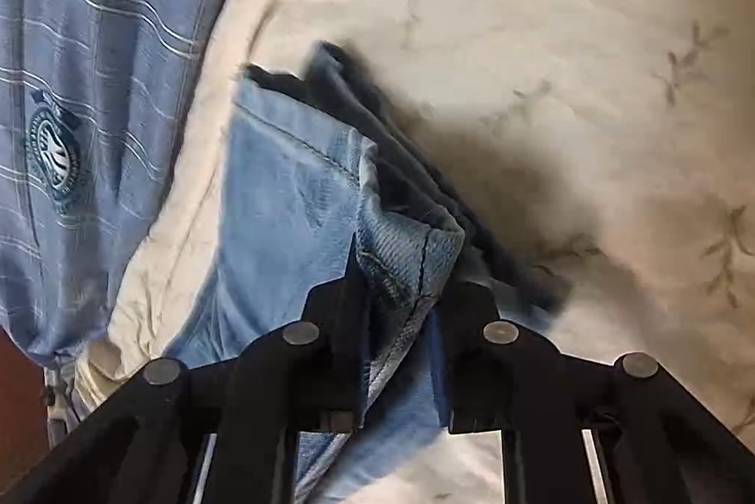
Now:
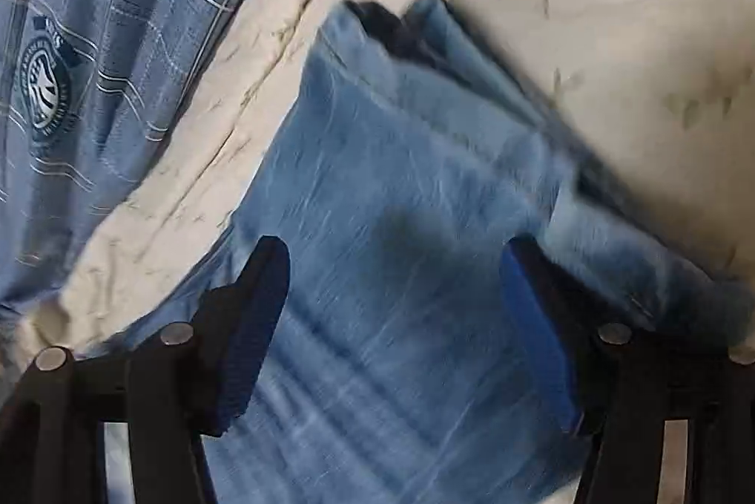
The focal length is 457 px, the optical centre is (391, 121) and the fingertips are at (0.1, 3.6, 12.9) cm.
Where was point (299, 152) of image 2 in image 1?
[235, 193]
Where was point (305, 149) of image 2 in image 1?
[239, 190]
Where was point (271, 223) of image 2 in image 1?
[233, 249]
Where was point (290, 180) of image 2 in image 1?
[236, 213]
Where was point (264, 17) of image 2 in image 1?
[223, 62]
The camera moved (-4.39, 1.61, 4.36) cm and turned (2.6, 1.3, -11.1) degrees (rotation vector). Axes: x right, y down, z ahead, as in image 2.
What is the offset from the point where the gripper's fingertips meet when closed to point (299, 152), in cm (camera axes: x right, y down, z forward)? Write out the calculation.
In image 1: (235, 193)
Lens distortion: too large to triangulate
Depth ≈ 16.8 cm
Right of the camera = (x - centre x) · depth / focal length = (299 - 391) · 16.8 / 457 = -3.4 cm
Down from the camera = (y - centre y) · depth / focal length = (152 - 121) · 16.8 / 457 = 1.1 cm
Offset = (right, down, depth) - fingertips = (-3.4, 1.1, 16.8) - (0.1, 3.6, 12.9) = (-3.5, -2.5, 3.9) cm
Would closing now pinch that exact spot? no
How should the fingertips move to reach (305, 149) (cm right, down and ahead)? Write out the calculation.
In image 1: (239, 190)
Lens distortion: too large to triangulate
Depth ≈ 16.7 cm
Right of the camera = (x - centre x) · depth / focal length = (305 - 391) · 16.7 / 457 = -3.1 cm
Down from the camera = (y - centre y) · depth / focal length = (149 - 121) · 16.7 / 457 = 1.0 cm
Offset = (right, down, depth) - fingertips = (-3.1, 1.0, 16.7) - (0.1, 3.6, 12.9) = (-3.2, -2.6, 3.8) cm
Would closing now pinch that exact spot? no
